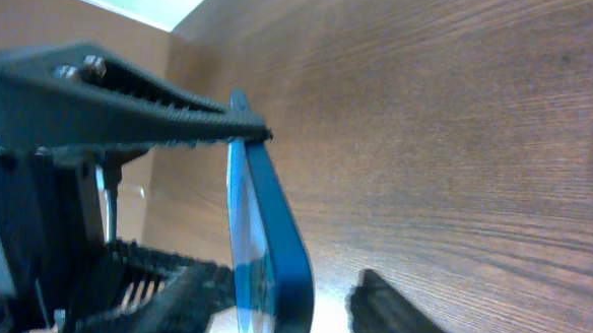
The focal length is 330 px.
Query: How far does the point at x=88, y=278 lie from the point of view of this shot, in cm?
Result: 15
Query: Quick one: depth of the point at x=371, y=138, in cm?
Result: 30
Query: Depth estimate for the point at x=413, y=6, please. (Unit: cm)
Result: 28
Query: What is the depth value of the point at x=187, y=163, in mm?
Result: 629
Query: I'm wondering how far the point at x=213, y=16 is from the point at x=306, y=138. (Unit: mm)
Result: 413
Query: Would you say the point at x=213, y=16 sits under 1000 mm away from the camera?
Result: Yes.
